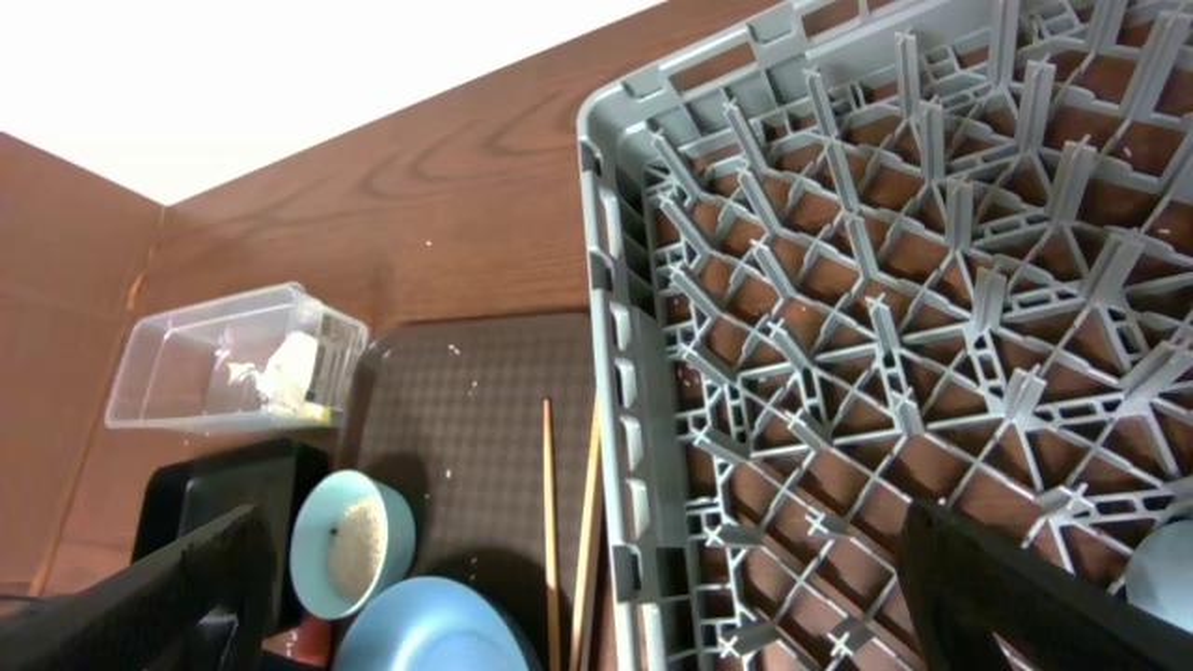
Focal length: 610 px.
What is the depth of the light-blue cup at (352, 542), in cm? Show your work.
Actual size ≈ 12.9 cm
Edge pixels: (316, 616), (382, 484)
Apparent size = √((382 - 316)² + (616 - 484)²) = 148 px
Distance from the camera = focal length · actual size / apparent size = 610 · 12.9 / 148 = 53.2 cm
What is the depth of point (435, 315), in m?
0.609
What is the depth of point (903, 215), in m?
0.391
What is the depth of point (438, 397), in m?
0.568
